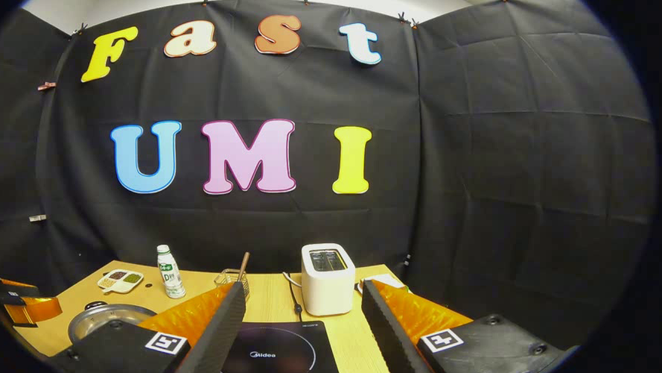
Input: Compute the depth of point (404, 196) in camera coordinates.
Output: Close to 106.0 centimeters.
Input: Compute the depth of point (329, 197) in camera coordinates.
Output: Close to 95.6 centimeters.
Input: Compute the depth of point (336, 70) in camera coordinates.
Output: Close to 93.4 centimeters.
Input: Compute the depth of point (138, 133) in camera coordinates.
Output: Close to 69.1 centimeters.
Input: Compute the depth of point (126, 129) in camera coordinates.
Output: Close to 66.5 centimeters.
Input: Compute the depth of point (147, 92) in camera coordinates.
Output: Close to 68.1 centimeters.
